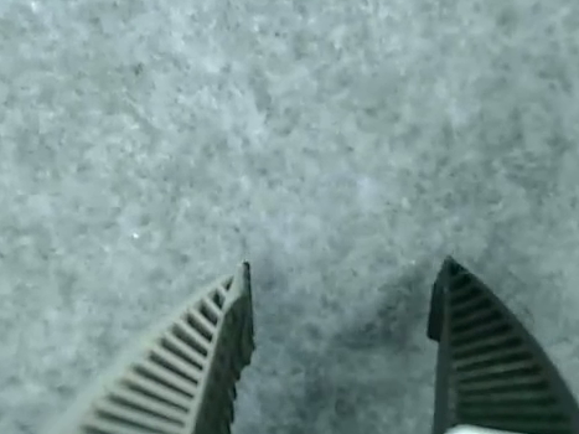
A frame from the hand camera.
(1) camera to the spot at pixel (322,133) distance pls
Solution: 9.8 centimeters.
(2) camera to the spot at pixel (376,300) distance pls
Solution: 10.8 centimeters.
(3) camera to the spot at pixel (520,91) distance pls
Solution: 9.9 centimeters.
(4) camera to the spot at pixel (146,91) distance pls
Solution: 9.4 centimeters.
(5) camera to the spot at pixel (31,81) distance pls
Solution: 9.3 centimeters.
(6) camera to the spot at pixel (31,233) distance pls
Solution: 10.0 centimeters.
